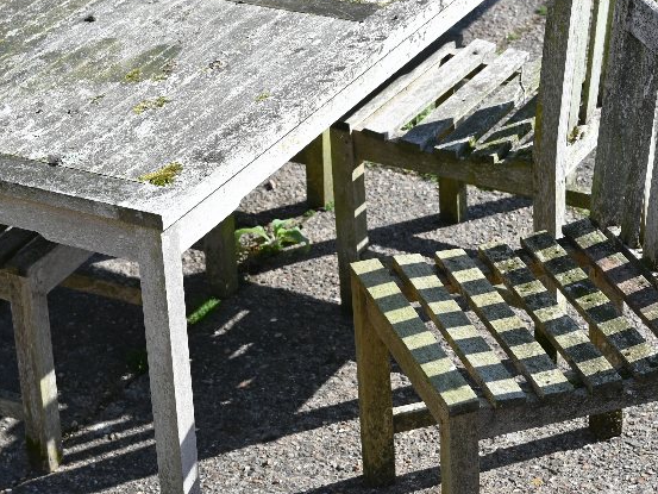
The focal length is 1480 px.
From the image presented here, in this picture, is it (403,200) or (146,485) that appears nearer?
(146,485)

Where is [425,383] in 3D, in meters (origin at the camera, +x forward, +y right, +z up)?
(3.08, 0.20, -0.28)

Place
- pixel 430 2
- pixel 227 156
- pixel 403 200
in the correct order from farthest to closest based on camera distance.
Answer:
pixel 403 200
pixel 430 2
pixel 227 156

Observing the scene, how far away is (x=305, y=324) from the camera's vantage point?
4.30 metres

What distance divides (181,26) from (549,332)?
3.90 feet

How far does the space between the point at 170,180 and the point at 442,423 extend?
735 millimetres

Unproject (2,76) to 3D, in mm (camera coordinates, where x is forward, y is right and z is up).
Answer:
(3399, -757, 395)

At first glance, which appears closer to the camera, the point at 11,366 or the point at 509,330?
the point at 509,330

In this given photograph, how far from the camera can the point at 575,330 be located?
319 cm

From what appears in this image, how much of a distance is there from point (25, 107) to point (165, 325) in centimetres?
63

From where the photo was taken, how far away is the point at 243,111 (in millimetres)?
3233

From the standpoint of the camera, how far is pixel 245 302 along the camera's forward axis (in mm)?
4389

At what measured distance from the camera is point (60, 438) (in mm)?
3726

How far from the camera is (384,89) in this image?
168 inches

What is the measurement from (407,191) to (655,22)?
1833mm

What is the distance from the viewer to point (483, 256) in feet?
11.4

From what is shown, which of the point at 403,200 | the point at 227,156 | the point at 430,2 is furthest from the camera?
the point at 403,200

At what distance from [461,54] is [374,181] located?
0.66 m

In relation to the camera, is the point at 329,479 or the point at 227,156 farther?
the point at 329,479

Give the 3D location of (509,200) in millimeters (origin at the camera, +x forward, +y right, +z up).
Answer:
(4872, 591, 152)

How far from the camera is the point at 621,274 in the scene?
131 inches

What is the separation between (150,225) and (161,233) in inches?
1.1

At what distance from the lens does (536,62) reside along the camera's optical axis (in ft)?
14.6
